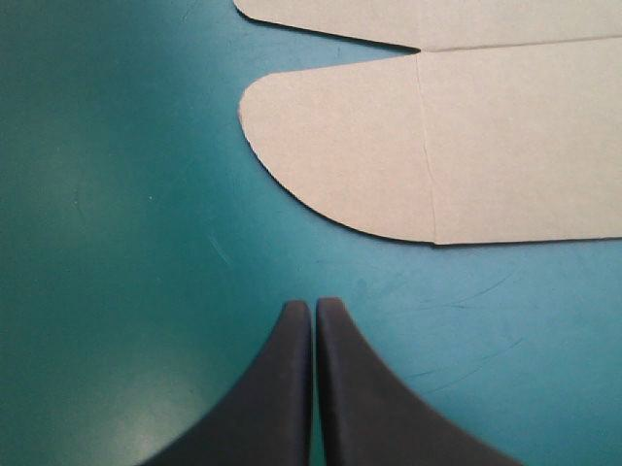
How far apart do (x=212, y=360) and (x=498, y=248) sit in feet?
0.45

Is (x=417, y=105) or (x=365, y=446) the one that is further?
(x=417, y=105)

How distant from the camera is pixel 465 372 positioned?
0.664 ft

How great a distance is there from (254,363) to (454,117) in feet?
0.60

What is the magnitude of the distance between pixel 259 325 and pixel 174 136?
10.4 cm

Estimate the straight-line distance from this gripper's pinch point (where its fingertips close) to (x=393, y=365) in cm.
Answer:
9.9

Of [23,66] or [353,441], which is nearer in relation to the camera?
[353,441]

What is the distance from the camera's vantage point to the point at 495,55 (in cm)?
24.1

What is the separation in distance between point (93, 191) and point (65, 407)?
3.89 inches

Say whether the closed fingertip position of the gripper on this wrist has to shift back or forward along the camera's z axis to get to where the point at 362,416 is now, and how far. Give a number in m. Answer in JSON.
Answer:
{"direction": "back", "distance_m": 0.051}

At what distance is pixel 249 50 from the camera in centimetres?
25.3

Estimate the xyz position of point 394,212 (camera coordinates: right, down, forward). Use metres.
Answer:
(0.040, 0.001, 0.223)

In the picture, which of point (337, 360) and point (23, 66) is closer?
point (337, 360)

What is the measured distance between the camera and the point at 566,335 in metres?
0.20

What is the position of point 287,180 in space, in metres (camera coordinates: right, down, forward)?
(-0.010, -0.014, 0.231)

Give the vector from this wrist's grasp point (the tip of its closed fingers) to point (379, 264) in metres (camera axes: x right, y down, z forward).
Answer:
(0.031, -0.006, 0.097)

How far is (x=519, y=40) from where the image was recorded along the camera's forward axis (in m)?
0.24

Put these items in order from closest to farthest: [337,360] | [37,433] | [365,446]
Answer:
[365,446] < [337,360] < [37,433]

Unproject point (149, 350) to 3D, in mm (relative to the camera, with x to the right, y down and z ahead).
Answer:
(-70, 63, 215)

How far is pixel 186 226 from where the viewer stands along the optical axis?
0.23 m

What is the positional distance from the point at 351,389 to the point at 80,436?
180 mm

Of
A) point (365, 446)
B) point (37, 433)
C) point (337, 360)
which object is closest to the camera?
point (365, 446)

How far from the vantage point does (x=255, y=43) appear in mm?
254

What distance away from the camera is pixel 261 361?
8.7 centimetres

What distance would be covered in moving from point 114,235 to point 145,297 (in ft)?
0.11

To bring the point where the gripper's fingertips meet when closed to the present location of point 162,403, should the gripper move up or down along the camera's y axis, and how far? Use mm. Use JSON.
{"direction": "down", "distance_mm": 52}

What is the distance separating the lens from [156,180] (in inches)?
9.34
